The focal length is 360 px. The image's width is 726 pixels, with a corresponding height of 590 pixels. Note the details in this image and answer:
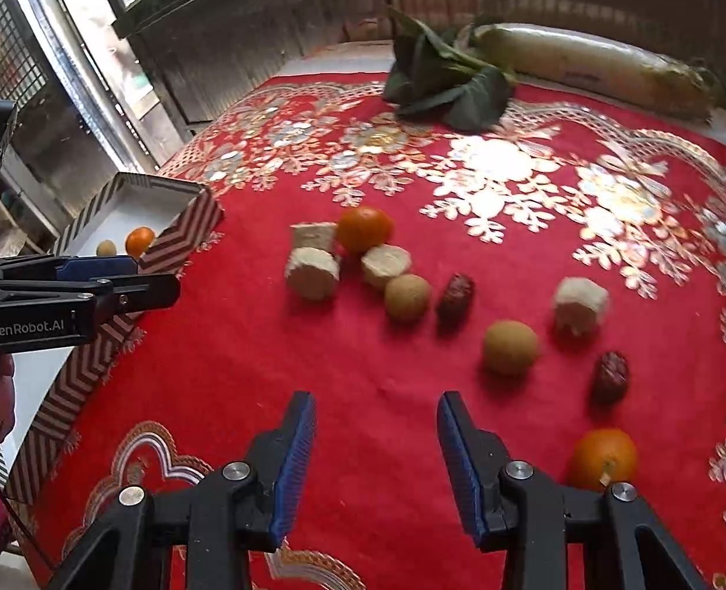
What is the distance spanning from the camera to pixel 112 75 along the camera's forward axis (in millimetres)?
1322

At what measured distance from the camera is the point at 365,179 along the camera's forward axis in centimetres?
28.0

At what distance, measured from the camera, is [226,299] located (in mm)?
242

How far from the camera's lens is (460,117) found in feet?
0.93

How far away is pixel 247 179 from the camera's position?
32.6cm

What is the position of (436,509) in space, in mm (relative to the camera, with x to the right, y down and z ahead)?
(33, 97, 141)

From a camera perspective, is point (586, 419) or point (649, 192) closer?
point (586, 419)

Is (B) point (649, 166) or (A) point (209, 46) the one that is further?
(A) point (209, 46)

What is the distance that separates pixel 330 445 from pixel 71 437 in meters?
0.22

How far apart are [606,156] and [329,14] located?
23.16 inches

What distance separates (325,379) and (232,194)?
0.706 feet

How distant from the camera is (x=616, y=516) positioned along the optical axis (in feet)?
0.17

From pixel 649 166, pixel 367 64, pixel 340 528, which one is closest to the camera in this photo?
pixel 340 528

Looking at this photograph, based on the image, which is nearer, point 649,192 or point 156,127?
point 649,192

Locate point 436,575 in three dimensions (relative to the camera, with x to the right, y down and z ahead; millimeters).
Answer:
(32, 123, 122)

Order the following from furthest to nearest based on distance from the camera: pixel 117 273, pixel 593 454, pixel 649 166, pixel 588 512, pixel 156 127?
pixel 156 127, pixel 649 166, pixel 117 273, pixel 593 454, pixel 588 512

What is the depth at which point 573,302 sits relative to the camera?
15.9cm

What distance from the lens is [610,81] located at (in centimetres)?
27.1

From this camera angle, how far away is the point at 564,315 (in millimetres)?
168

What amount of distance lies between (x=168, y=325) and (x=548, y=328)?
25.5 centimetres

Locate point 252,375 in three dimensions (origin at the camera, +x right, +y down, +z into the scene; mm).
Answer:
(-66, 47, 203)

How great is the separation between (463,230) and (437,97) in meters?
0.16

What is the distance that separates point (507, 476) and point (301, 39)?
32.32 inches
